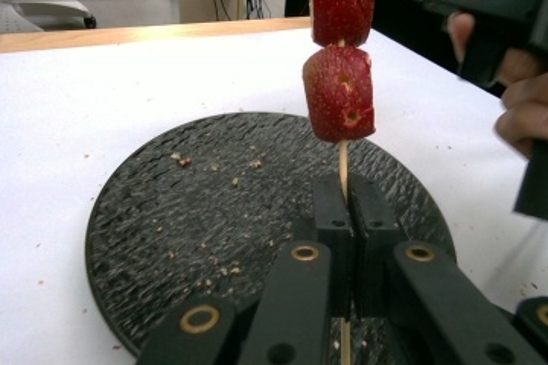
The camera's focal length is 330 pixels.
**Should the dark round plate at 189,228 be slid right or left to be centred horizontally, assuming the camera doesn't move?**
Right.

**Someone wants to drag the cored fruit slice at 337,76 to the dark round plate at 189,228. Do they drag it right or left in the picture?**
Left.

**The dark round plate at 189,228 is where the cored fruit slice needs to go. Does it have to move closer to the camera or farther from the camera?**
Farther.

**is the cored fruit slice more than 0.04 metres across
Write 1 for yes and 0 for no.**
0

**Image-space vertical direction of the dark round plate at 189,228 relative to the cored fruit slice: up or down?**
Down.

